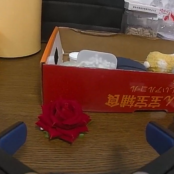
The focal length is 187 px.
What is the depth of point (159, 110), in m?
0.28
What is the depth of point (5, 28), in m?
0.38
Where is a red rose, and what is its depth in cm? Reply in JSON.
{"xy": [63, 121], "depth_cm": 20.0}
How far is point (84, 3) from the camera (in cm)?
51.6
